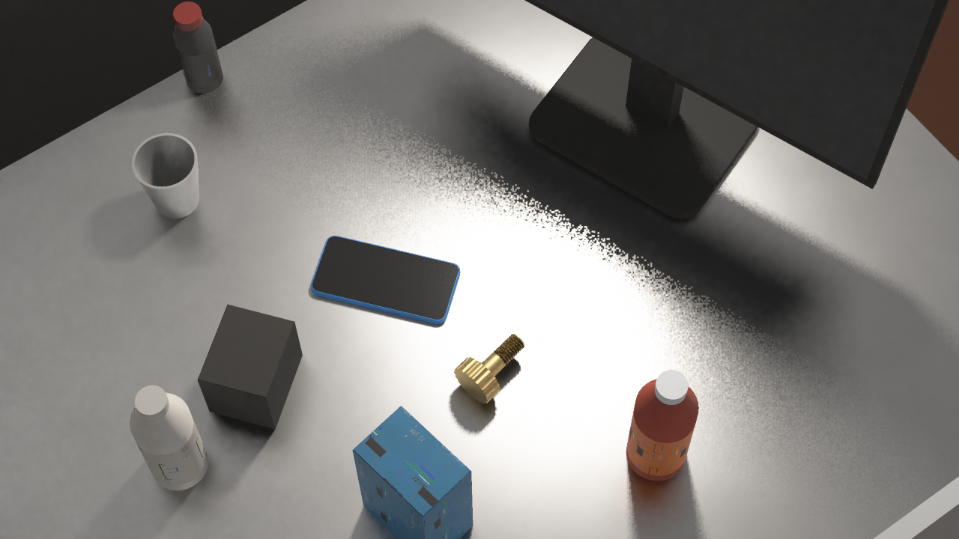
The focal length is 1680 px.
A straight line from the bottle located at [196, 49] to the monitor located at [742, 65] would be 2 feet long.
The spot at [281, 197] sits 6 feet from the camera.
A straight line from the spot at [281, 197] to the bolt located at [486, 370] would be 1 foot long.
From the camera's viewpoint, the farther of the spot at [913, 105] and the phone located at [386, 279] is the spot at [913, 105].
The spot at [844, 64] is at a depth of 5 feet.
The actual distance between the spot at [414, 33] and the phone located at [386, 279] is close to 1 foot.
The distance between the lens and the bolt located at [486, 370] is 6 feet.
